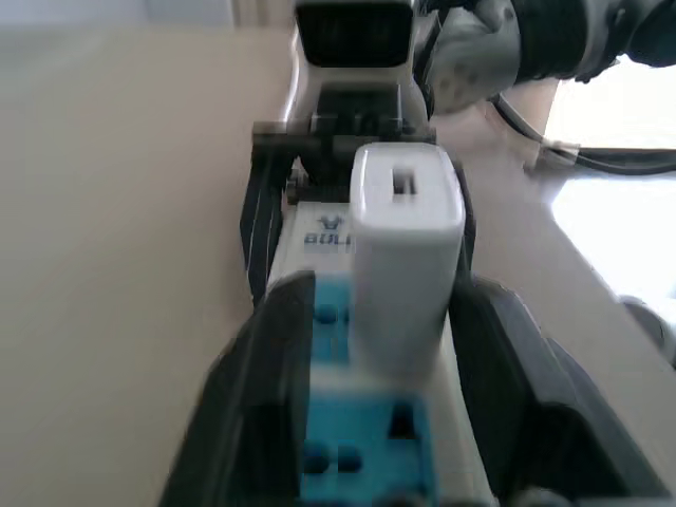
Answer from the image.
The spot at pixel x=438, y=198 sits 92 mm from the camera.
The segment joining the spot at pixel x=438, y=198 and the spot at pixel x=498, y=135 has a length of 205 mm.
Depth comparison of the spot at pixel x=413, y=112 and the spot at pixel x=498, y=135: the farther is the spot at pixel x=498, y=135.
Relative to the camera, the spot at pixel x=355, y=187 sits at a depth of 96 mm.
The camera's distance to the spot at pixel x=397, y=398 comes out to 103 mm.
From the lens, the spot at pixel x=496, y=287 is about 86 mm away.
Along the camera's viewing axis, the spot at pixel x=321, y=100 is 174 mm out.
